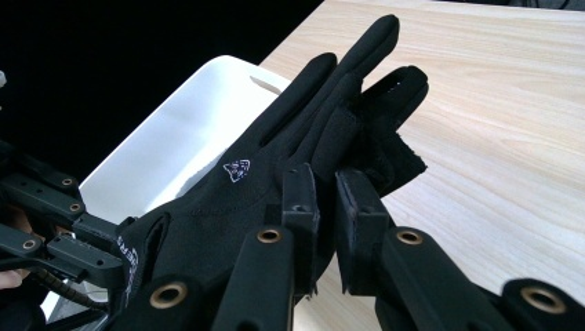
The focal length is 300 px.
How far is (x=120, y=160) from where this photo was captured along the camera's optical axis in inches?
15.38

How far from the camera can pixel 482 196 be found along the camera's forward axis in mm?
261

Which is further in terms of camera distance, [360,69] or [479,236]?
[479,236]

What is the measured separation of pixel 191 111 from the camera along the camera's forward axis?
1.377 feet

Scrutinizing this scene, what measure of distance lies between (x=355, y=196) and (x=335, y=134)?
2.6 cm

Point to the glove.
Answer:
(276, 171)

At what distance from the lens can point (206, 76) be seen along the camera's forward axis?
16.17 inches

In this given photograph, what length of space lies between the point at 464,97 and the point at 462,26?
120 millimetres

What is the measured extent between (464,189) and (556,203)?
6.4cm

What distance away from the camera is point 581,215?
22.5 cm

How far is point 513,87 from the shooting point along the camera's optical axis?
30.3 centimetres

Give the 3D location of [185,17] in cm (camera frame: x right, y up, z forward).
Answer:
(-19.4, 27.0, 54.2)

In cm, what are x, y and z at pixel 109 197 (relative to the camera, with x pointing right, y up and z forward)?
(-24.3, -4.3, 39.8)

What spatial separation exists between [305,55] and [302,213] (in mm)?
459

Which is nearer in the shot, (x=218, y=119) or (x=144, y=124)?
(x=144, y=124)

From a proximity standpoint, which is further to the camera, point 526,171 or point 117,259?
point 526,171

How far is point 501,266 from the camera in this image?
0.23m

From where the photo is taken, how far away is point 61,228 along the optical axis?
19.2cm
